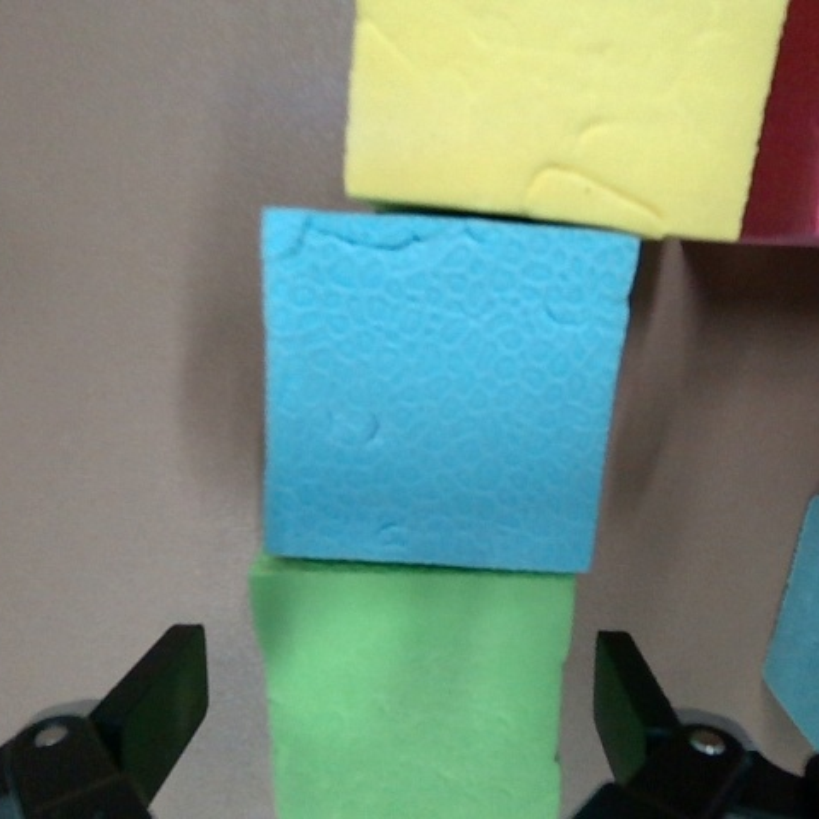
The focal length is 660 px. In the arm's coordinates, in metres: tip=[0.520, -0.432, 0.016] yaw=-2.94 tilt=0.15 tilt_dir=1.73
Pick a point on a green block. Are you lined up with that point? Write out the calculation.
Green block: pixel (405, 700)
Spot straight below the gripper: (402, 667)
Gap right in the image: about 0.003 m
Gap up in the image: about 0.017 m (measured parallel to the ground, though from here the point appears below the landing spot)
Image right, in the arm's axes = (cos(yaw), sin(yaw)) = (cos(-2.94), sin(-2.94)) = (-0.980, -0.200)
Image up, in the arm's axes = (-sin(yaw), cos(yaw)) = (0.200, -0.980)
Move = gap right * image right + gap up * image up = 0.003 * (-0.980, -0.200) + 0.017 * (0.200, -0.980) = (0.000, -0.017) m
Goal = tip + move = (0.520, -0.432) + (0.000, -0.017) = (0.520, -0.449) m
Distance to move = sqrt(0.000^2 + (-0.017)^2) = 0.017 m
Lined up (within 0.02 m)? 0.017 < 0.02, so yes
